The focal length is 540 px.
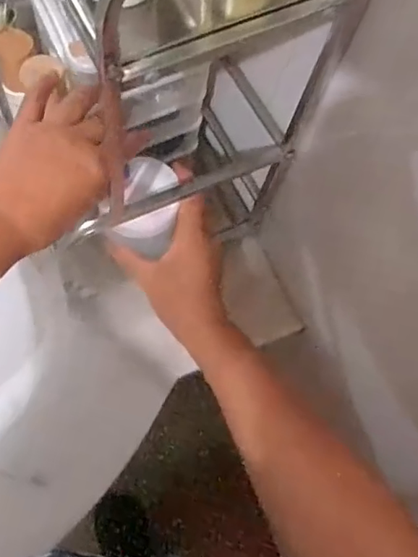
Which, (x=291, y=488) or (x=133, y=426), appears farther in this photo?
(x=133, y=426)

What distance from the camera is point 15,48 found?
451 millimetres

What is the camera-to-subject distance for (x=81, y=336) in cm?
56.3

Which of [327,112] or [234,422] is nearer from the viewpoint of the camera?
[327,112]

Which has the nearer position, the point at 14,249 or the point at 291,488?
the point at 14,249

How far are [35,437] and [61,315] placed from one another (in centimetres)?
12.2

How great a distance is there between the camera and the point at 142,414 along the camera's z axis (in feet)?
1.81

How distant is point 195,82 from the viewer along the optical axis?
0.52 metres

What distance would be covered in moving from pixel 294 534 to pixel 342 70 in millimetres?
313

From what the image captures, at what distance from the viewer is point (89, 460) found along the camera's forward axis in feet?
1.77

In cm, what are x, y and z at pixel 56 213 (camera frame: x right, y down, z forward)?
(-10.3, -4.3, 34.8)

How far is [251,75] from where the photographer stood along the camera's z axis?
755mm

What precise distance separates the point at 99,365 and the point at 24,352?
0.20 metres

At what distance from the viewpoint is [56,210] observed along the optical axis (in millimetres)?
347

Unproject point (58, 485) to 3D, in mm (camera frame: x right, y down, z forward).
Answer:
(-147, 194, 531)

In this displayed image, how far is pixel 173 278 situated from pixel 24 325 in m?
0.34

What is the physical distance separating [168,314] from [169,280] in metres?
0.03

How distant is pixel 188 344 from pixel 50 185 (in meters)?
0.19

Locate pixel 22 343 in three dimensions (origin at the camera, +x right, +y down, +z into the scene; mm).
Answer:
(-253, 87, 715)

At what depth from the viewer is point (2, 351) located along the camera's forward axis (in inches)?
27.86

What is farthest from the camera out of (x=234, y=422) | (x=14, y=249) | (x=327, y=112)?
(x=234, y=422)

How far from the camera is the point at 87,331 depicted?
56.3 centimetres

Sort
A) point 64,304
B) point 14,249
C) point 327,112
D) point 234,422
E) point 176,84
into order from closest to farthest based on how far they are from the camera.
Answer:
point 14,249, point 327,112, point 234,422, point 176,84, point 64,304
